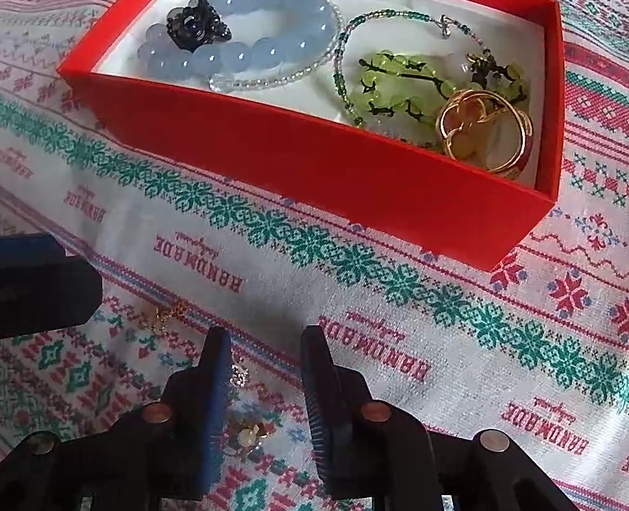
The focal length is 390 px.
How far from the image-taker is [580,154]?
141 millimetres

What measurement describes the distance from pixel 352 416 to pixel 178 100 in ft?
0.329

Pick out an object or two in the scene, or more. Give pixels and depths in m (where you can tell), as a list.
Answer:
- red box (328, 160): 0.109 m
- patterned bedspread (582, 364): 0.113 m
- blue bead bracelet (264, 45)
- small gold earring (163, 314): 0.140 m

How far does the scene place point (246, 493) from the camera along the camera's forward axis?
113mm

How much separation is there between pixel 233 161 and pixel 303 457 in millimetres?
107

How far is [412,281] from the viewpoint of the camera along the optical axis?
13.0 centimetres

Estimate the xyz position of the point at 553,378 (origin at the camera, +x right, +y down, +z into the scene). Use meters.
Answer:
(0.083, 0.042, 0.112)

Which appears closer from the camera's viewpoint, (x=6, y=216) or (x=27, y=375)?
(x=27, y=375)

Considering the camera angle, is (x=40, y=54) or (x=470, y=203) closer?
(x=470, y=203)

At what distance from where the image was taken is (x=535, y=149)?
0.098 meters

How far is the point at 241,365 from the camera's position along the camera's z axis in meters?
0.132

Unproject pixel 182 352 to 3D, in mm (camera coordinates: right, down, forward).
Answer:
(-47, 36, 135)

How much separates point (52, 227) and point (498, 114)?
0.625 ft

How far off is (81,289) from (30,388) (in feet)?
0.277

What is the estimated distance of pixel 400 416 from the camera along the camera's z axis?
7.9 centimetres

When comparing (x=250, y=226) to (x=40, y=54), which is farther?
(x=40, y=54)

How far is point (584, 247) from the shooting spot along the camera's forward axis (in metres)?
0.127

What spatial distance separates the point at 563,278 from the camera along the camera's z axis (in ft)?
0.408
